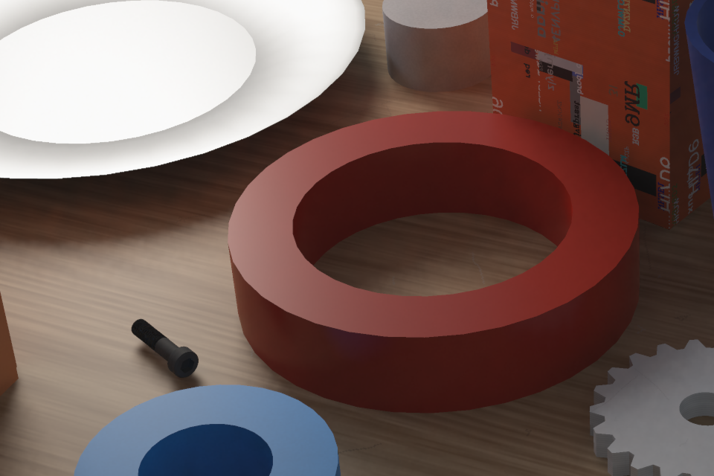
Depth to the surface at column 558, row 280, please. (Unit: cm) From the viewpoint of this photo, the surface at column 558, row 280 is 52.1 centimeters away.
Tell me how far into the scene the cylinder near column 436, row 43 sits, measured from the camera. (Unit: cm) The image puts the cylinder near column 436, row 43 at a depth of 64.6 centimeters.
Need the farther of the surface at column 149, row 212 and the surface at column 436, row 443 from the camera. Checking the surface at column 149, row 212 against the surface at column 436, row 443, the farther from the camera turns out to be the surface at column 149, row 212.
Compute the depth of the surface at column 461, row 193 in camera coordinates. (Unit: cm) The depth of the surface at column 461, row 193 is 59.2 centimeters.
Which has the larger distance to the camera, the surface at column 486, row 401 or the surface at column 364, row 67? Given the surface at column 486, row 401 and the surface at column 364, row 67, the farther one from the lens is the surface at column 364, row 67.
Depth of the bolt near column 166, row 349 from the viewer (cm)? In camera coordinates, the bolt near column 166, row 349 has a depth of 54.2 centimeters.
